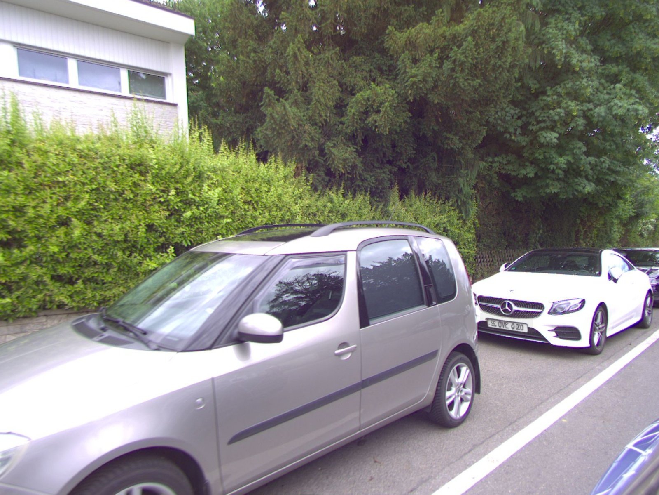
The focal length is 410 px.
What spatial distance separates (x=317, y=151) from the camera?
741 centimetres

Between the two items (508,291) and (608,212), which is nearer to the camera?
(508,291)

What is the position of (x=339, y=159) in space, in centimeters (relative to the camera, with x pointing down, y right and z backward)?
(-144, 16, -697)

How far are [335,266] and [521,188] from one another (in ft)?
32.7

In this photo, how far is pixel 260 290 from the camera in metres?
3.92

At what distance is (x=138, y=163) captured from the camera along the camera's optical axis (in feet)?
16.4

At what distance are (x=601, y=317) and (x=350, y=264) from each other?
4.83 m

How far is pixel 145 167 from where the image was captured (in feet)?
16.4

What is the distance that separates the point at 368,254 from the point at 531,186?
9.80m

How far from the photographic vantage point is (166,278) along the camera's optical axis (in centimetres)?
305

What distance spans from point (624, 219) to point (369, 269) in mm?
23816

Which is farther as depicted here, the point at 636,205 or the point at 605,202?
the point at 636,205

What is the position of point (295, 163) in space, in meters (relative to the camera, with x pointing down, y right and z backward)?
(-1.35, -0.58, -6.84)

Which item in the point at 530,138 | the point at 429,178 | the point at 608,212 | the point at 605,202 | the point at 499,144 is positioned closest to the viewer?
the point at 429,178

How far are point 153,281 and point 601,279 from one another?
6.12 meters

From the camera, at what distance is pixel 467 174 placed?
1008 centimetres

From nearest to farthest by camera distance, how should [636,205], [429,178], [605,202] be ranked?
[429,178] < [605,202] < [636,205]

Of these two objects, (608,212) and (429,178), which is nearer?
(429,178)

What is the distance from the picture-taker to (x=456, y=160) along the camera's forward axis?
10.1 m

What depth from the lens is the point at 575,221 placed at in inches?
662

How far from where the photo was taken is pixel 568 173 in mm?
11552

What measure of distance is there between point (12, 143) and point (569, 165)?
11407 millimetres

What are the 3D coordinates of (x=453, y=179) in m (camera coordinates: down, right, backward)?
(-1.47, 2.77, -9.29)
